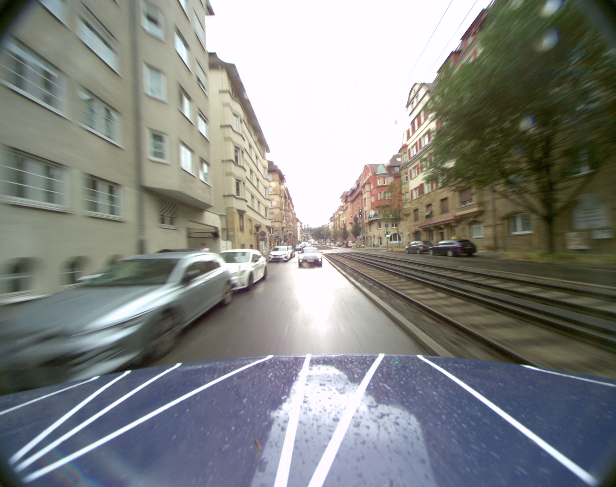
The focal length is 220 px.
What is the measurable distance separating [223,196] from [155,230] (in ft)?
34.5

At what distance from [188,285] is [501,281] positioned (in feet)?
32.4

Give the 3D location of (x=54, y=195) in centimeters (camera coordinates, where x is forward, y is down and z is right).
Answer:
(586, -135, -690)

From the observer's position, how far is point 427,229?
2977 centimetres

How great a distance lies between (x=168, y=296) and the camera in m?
3.41

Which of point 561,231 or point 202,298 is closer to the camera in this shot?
point 202,298

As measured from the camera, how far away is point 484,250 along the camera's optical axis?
20376mm

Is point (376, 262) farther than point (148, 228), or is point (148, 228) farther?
point (376, 262)

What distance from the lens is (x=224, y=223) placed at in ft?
63.9

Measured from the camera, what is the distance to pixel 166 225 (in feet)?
34.2

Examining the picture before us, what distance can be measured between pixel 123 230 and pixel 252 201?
20.2 meters

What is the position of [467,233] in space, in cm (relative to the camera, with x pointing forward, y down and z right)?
(2247, -133, 1641)

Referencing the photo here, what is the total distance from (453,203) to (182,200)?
26317 mm

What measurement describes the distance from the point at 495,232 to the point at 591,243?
6310mm

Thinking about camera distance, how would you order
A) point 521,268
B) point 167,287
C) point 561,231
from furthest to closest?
point 561,231
point 521,268
point 167,287

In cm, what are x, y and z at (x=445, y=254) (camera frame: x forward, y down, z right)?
(1894, 71, 1192)

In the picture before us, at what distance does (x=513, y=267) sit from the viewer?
12.0 meters

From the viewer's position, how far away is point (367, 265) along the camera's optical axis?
15054mm

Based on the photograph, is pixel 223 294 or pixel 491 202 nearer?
pixel 223 294

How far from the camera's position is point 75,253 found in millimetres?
6245

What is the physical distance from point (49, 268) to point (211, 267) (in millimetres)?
4390

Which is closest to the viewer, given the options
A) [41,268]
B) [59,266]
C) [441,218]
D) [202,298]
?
[202,298]

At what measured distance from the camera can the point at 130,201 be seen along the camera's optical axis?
8277mm
